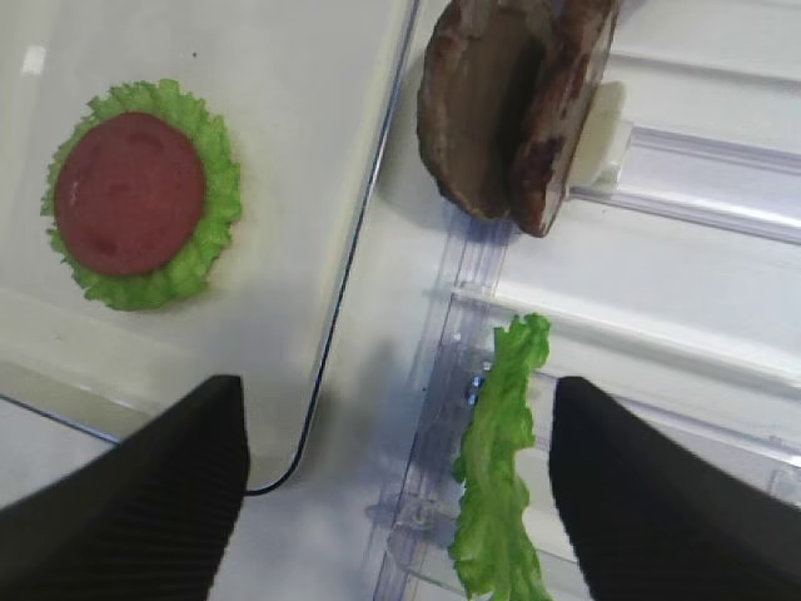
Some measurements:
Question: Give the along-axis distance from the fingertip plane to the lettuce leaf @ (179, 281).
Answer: That'd be 7.0 inches.

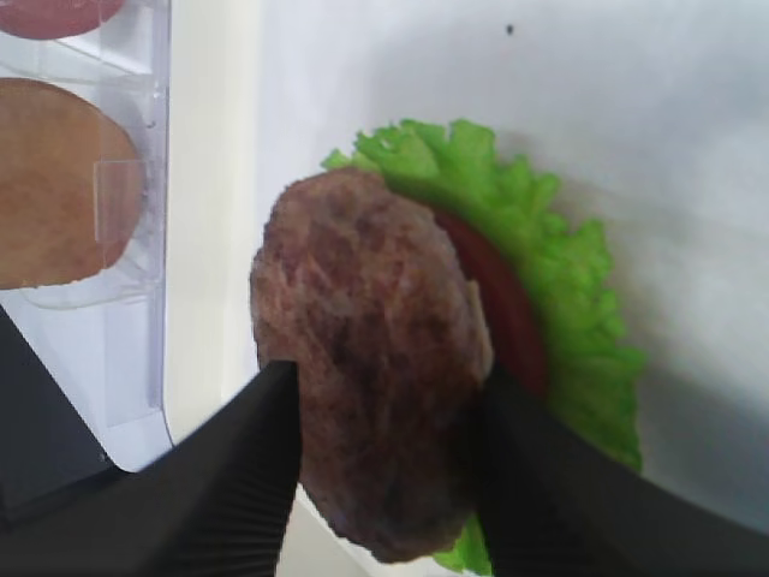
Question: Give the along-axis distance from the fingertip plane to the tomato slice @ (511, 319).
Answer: That'd be 0.2 inches.

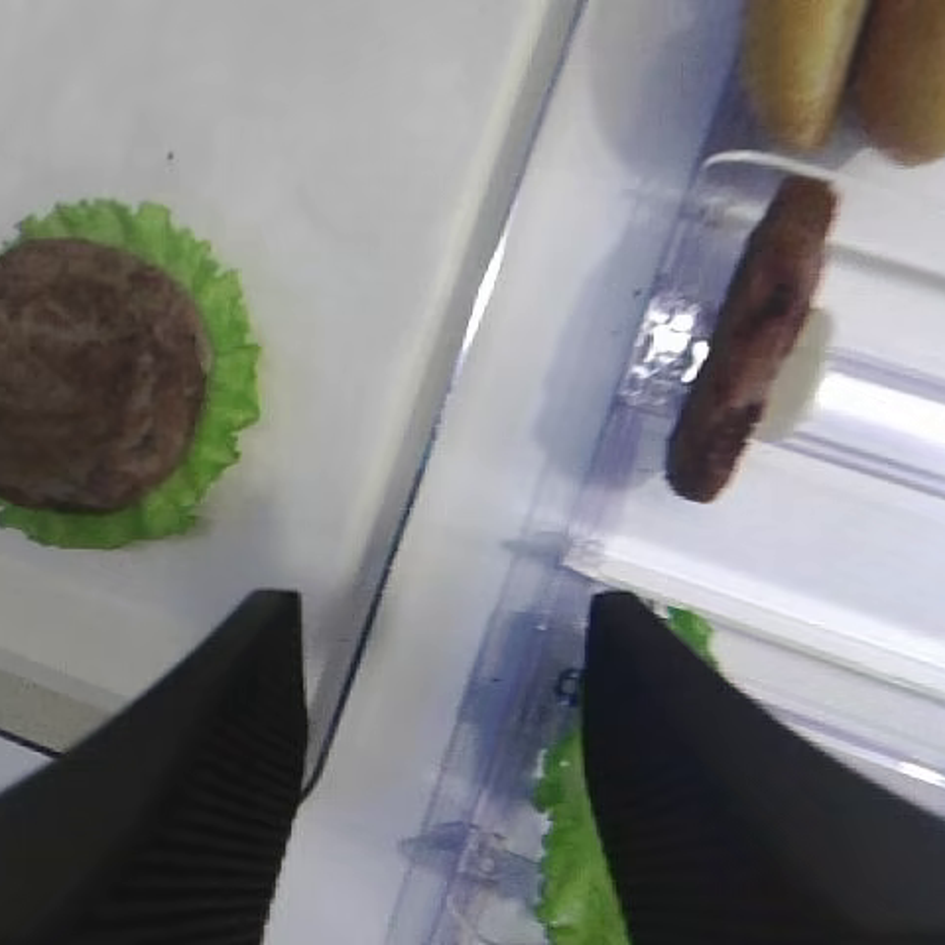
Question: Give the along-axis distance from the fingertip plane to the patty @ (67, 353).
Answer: That'd be 7.6 inches.

